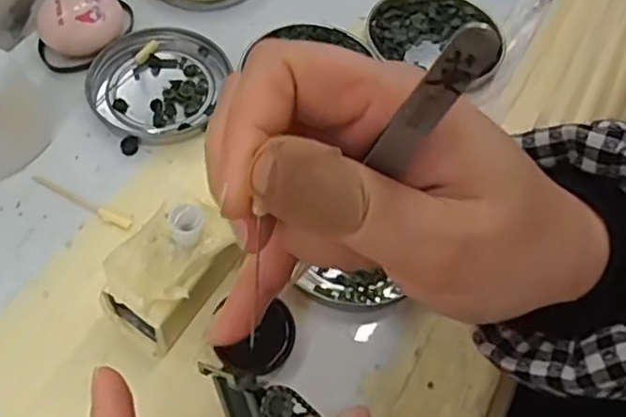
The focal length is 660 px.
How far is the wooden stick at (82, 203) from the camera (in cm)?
32.5
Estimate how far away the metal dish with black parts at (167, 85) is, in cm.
37.0
